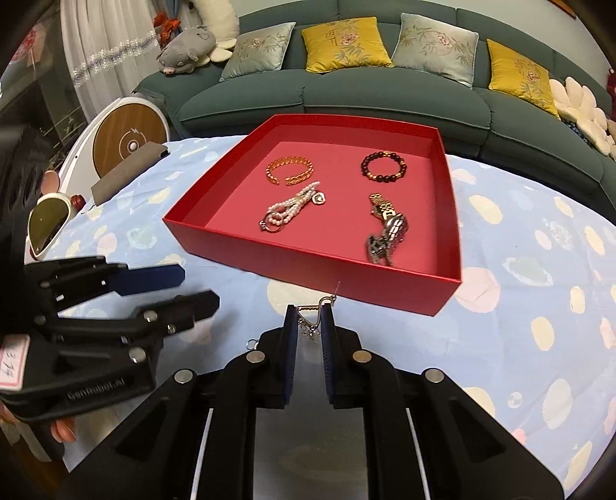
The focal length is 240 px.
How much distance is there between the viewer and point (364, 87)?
0.69 meters

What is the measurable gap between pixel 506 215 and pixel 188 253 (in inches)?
14.30

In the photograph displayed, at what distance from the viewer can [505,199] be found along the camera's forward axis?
0.728 ft

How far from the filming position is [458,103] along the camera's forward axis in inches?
22.85

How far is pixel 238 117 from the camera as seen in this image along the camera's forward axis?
891 mm

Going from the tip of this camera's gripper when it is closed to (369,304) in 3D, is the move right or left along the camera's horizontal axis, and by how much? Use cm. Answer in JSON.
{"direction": "right", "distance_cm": 4.4}

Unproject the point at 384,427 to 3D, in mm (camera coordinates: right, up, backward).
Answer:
(20, -46, -46)

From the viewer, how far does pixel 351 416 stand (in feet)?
0.39

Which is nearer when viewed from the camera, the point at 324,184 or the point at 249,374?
the point at 249,374

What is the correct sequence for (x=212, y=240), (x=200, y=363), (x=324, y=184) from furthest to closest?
(x=324, y=184)
(x=212, y=240)
(x=200, y=363)

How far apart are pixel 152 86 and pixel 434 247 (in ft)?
4.91

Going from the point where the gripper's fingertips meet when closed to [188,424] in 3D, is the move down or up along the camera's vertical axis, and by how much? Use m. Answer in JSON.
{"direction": "down", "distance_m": 0.016}

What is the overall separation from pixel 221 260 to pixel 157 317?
0.12 metres

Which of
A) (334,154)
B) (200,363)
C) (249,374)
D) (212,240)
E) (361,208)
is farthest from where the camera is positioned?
(334,154)

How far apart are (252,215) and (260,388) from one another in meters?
0.20

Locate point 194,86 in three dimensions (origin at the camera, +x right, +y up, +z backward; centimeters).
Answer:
(-64.5, 92.3, -99.2)

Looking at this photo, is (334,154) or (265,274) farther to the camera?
(334,154)

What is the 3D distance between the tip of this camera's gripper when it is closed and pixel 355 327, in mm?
48

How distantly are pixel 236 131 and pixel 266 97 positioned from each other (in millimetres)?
256

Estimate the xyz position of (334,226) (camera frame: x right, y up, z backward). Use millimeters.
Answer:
(25, 22, -224)

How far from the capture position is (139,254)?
0.777 ft

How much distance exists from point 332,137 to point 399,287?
0.26 m

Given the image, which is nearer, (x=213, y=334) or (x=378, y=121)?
(x=213, y=334)

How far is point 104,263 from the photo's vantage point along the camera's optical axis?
0.388 ft

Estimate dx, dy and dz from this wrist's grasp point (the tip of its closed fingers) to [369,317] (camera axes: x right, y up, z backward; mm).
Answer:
(43, -13, -34)

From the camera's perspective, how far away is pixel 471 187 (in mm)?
242

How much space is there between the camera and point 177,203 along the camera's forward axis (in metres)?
0.20
